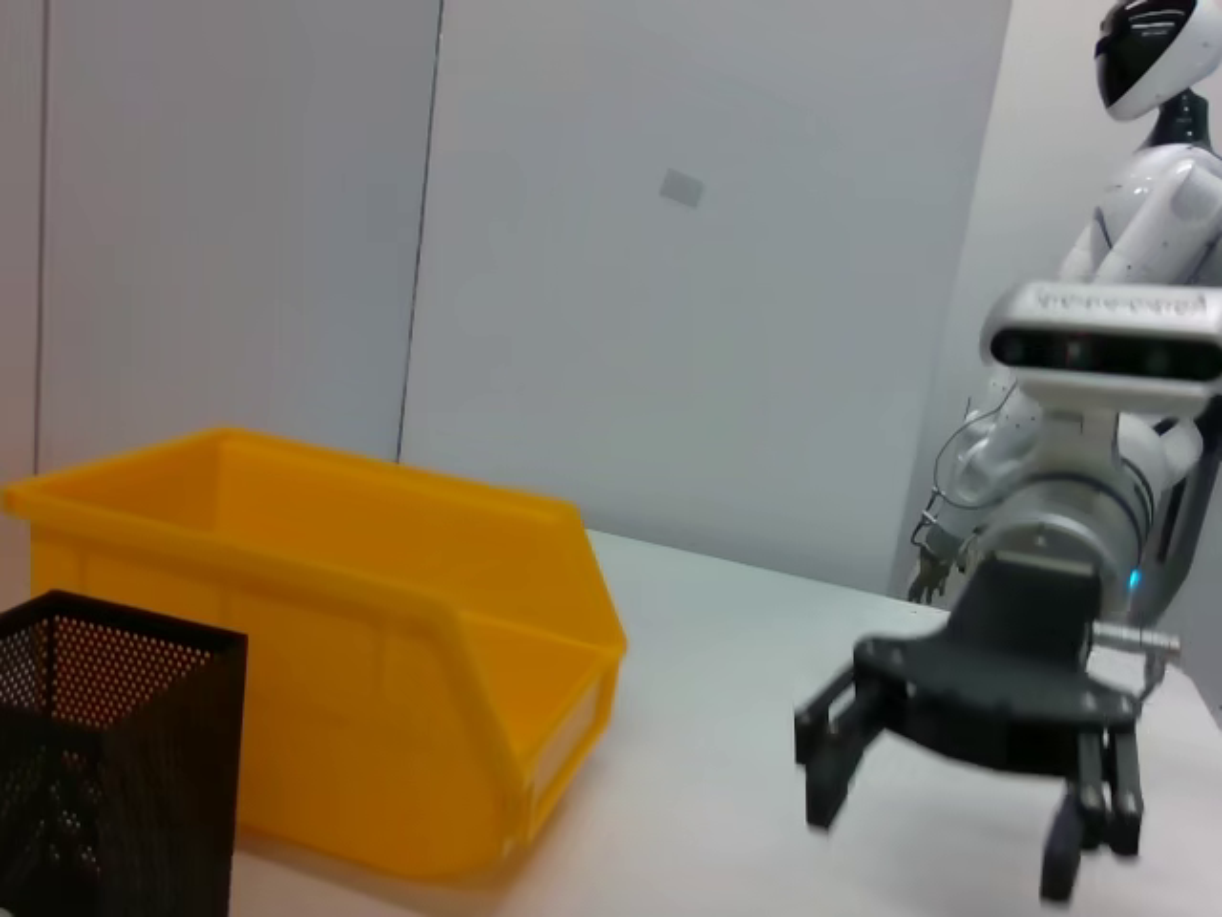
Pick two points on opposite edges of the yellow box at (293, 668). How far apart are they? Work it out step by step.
Actual span ≈ 17.5 cm
Endpoints: (257, 829), (341, 454)
Span in the image = √((341 - 257)² + (829 - 454)²) = 384 px
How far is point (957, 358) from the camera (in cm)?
246.2
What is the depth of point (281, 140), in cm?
69.4
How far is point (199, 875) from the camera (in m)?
0.366
